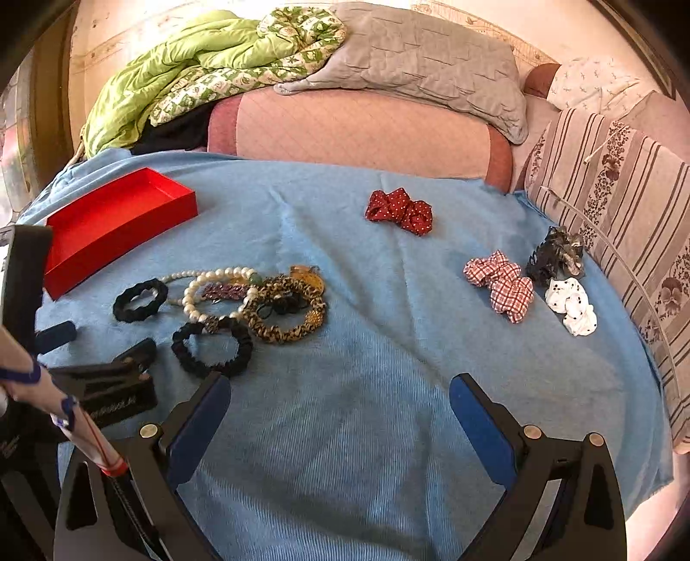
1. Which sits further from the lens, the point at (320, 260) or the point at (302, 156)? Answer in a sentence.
The point at (302, 156) is further.
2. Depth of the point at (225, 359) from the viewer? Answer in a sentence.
The point at (225, 359) sits about 16.9 centimetres away.
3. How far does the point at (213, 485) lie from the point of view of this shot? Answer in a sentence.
It's roughly 10.1 centimetres from the lens.
